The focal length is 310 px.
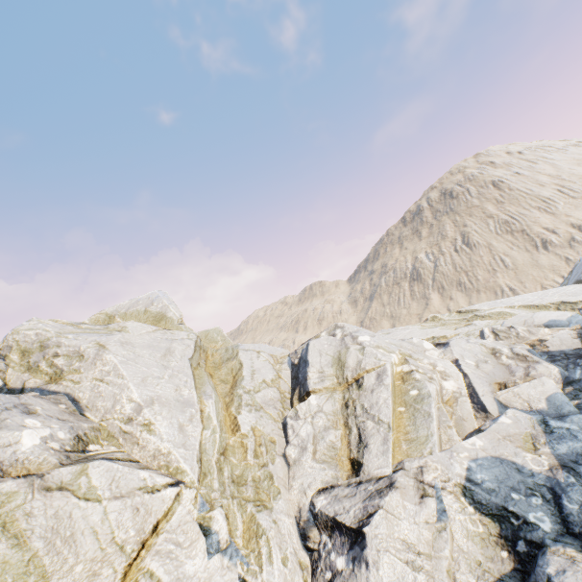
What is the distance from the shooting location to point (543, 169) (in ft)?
243

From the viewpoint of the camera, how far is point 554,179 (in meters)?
68.7

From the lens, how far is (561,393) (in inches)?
481

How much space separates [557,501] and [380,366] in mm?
6218

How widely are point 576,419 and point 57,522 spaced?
655 inches

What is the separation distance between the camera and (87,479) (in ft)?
26.1

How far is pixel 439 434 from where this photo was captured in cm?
1056

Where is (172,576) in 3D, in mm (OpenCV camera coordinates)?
(-2766, 6690, 7319)

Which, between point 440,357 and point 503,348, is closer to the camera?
point 440,357

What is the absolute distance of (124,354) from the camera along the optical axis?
11.7 m

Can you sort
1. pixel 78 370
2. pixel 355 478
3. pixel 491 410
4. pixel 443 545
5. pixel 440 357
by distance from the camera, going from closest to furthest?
pixel 443 545, pixel 355 478, pixel 78 370, pixel 491 410, pixel 440 357

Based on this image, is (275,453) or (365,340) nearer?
(275,453)

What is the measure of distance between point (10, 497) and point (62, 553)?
176 centimetres

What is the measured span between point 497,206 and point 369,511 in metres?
83.1

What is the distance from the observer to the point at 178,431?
9873 mm

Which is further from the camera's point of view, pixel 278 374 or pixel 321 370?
pixel 278 374

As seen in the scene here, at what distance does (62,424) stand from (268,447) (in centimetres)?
656

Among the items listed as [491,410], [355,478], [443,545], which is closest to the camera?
[443,545]

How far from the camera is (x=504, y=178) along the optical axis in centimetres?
7718

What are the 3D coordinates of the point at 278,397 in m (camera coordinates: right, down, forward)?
(-0.59, 4.92, 14.28)

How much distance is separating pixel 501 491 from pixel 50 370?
14.9 metres

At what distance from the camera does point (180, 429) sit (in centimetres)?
997

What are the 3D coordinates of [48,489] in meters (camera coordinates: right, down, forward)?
(-5.79, 4.75, 7.51)
